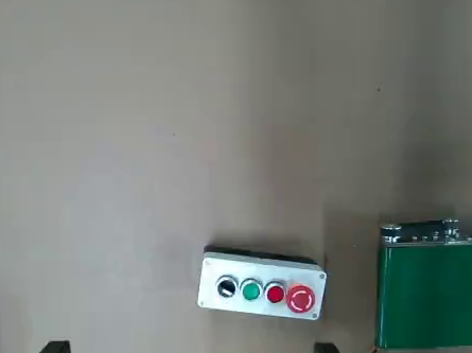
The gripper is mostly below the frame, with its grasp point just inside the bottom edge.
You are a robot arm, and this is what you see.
**Question:** side-to-side offset of the control box seen at (x=262, y=287) from fingertips
Measure in millimeters.
**Answer:** 63 mm right

**Question:** How far back from the lens is the control box seen at (x=262, y=287) in millimeters?
**Answer:** 556 mm

